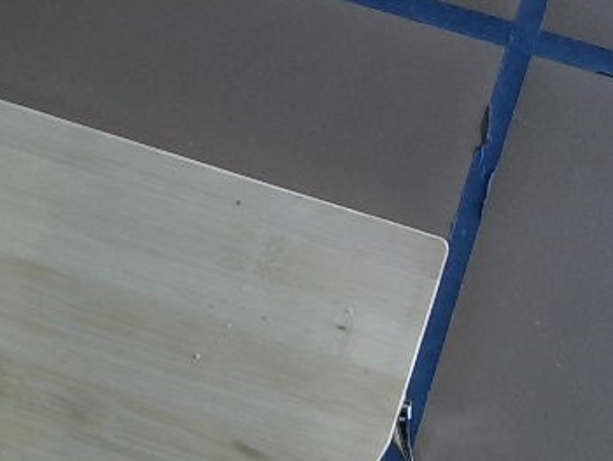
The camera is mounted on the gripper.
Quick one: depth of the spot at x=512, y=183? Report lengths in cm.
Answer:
It's 31.3 cm away.
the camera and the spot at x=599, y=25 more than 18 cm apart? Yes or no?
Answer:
Yes
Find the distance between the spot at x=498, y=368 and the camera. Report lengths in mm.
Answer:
I'd say 312 mm.
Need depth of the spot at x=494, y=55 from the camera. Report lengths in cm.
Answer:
Close to 31.5 cm.
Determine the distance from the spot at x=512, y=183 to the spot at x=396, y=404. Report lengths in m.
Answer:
About 0.097 m, straight-line.
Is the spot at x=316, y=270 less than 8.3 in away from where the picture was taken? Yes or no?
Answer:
No
